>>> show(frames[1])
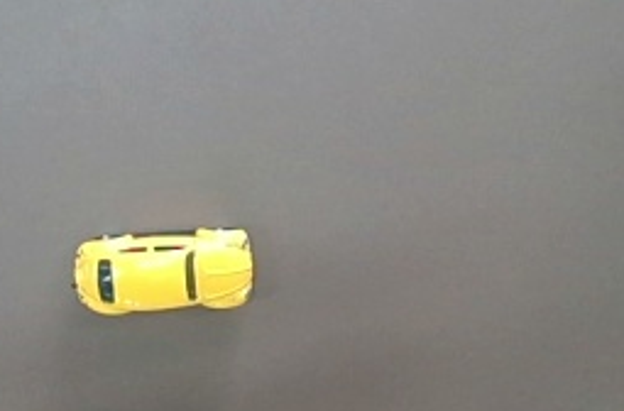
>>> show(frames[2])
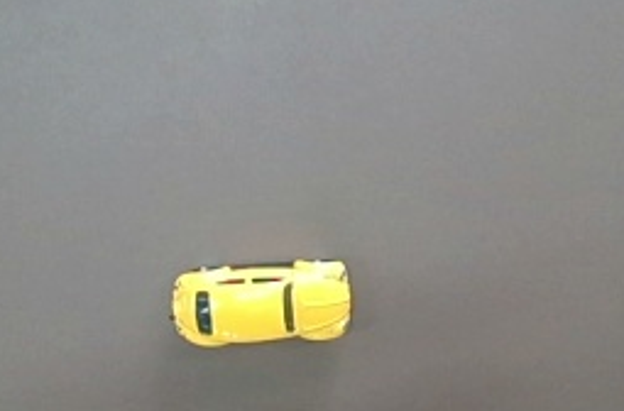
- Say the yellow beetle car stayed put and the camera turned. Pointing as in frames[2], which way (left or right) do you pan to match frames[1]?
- right
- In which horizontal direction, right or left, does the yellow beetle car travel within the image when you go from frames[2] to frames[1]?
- left
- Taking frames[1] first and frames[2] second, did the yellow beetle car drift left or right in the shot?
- right
